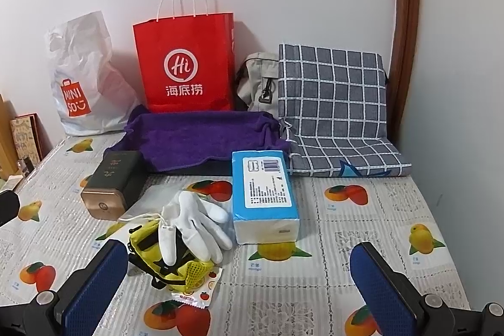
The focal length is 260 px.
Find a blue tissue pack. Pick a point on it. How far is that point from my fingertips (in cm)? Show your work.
Where the fingertips would meet: pixel (241, 239), depth ~ 12.9 cm
Blue tissue pack: pixel (263, 203), depth ~ 35.5 cm
Forward = object depth - fingertip depth = 35.5 - 12.9 = 22.6 cm
Right of the fingertips ~ 3.2 cm
Down from the fingertips ~ 1.3 cm
Total distance = sqrt(forward**2 + right**2 + down**2) = sqrt(22.6**2 + 3.2**2 + 1.3**2) = 22.9 cm
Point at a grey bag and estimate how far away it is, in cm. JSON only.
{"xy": [258, 78], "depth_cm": 61.6}
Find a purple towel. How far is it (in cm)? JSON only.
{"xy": [170, 140], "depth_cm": 59.9}
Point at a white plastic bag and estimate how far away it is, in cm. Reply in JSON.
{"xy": [95, 99], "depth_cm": 55.5}
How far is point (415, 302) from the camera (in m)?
0.062
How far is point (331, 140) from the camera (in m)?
0.566
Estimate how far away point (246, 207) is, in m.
0.350
